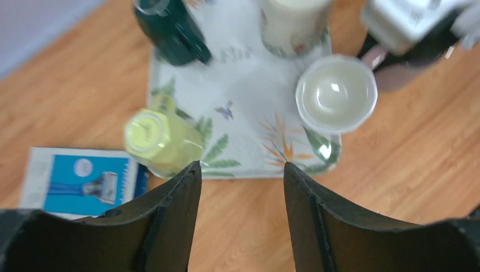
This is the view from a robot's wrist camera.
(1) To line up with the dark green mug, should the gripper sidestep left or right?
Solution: Left.
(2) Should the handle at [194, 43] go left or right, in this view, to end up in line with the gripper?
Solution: Right.
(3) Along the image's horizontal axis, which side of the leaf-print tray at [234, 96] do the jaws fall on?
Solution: Right.
